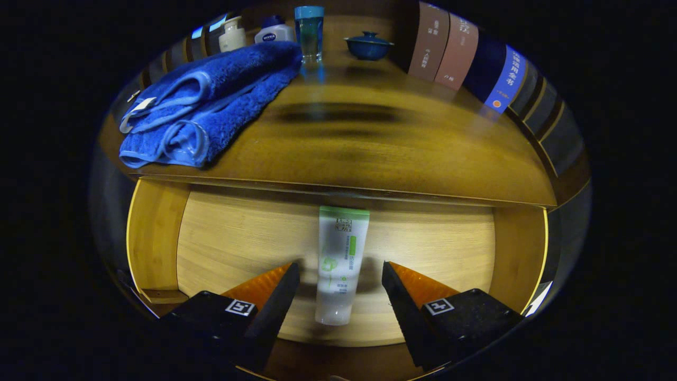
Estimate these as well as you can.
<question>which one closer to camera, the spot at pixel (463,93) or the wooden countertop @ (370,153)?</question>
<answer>wooden countertop @ (370,153)</answer>
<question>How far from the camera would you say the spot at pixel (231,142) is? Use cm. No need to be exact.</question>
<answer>9</answer>
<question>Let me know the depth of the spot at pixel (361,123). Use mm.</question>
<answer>98</answer>
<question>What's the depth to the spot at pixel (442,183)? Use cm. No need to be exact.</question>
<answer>8</answer>
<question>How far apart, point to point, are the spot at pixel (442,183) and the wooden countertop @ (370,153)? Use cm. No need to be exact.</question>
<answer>4</answer>
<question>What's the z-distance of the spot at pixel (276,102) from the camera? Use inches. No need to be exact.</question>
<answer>4</answer>
